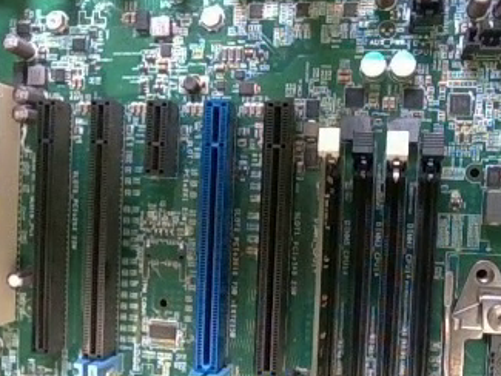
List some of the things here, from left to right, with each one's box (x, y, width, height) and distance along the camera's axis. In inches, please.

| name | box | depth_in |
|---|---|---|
| silver capacitor | [3, 34, 34, 26] | 8.3 |
| black PCIe slot | [31, 100, 40, 253] | 8.3 |
| black PCIe slot | [83, 100, 40, 258] | 8.1 |
| blue PCIe slot | [194, 100, 39, 276] | 8.0 |
| black PCIe slot | [256, 100, 40, 276] | 7.8 |

